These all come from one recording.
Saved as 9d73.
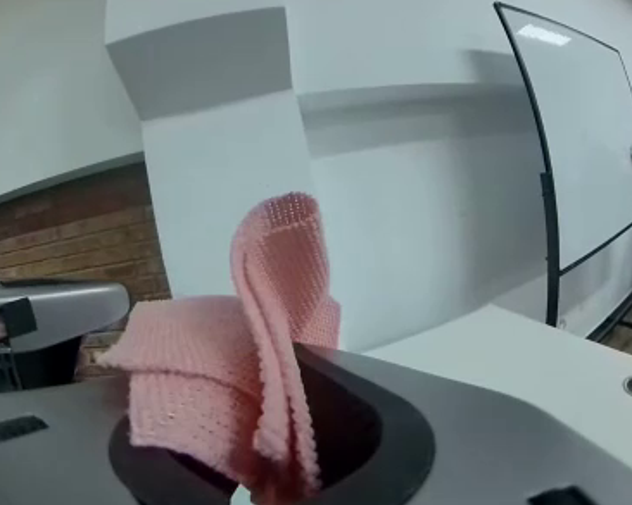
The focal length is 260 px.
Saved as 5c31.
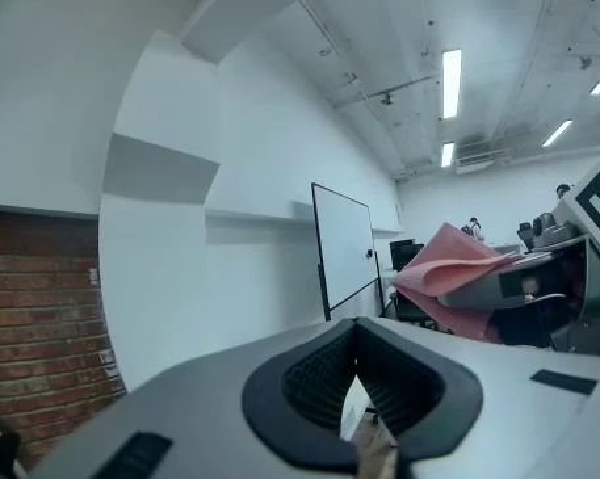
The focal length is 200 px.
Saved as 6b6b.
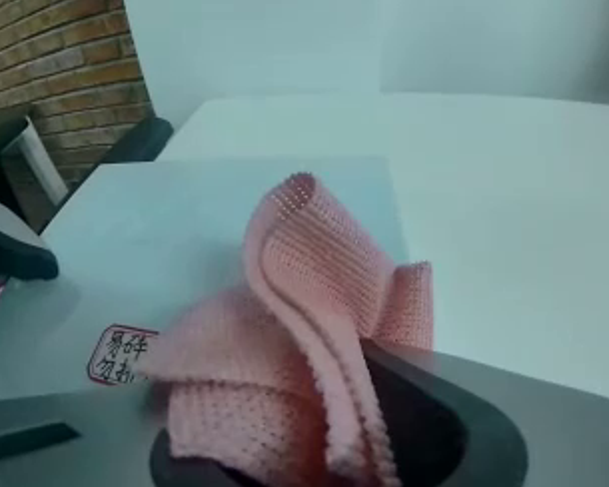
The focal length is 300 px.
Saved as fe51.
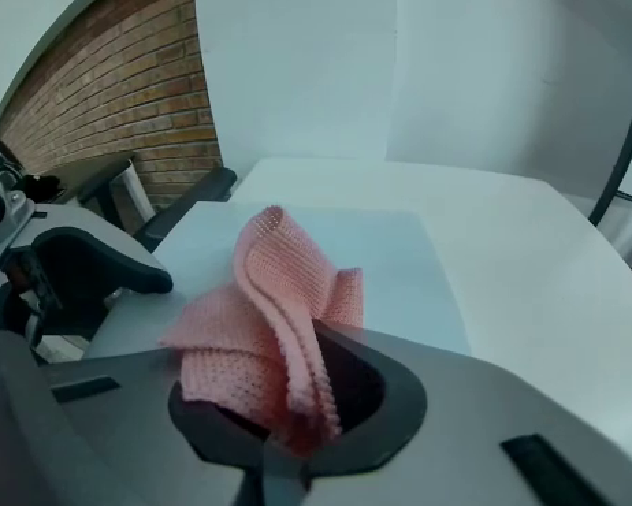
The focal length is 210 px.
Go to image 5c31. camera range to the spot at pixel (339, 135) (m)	2.225
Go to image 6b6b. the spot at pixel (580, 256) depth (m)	0.184
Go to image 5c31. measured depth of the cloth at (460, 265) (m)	0.117
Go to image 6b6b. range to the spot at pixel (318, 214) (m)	0.101
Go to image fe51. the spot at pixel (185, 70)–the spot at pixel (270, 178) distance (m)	0.535
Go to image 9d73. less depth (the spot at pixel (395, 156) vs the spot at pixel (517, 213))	spot at pixel (395, 156)
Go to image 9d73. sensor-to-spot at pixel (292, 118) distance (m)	0.573
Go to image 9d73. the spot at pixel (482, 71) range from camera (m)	0.674
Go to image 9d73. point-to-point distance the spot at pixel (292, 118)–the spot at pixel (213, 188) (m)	0.260
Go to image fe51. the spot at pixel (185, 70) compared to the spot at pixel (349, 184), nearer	spot at pixel (349, 184)
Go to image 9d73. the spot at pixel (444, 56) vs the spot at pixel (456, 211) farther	spot at pixel (456, 211)
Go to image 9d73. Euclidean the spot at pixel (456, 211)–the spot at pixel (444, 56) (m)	0.534
